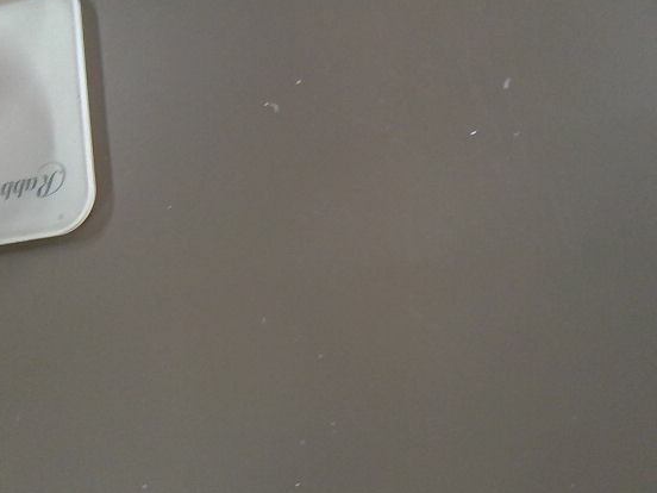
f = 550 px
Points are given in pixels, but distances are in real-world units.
the spot at (x=319, y=334) ↔ the spot at (x=608, y=331) distance - 0.19 meters
camera-to-spot at (x=648, y=106) distance - 0.37 meters
dist the spot at (x=548, y=268) to the spot at (x=529, y=157) - 0.08 meters
the spot at (x=319, y=334) observed depth - 0.39 meters
the spot at (x=101, y=349) / the spot at (x=639, y=88) distance - 0.42 meters
range to the spot at (x=101, y=349) - 0.42 meters
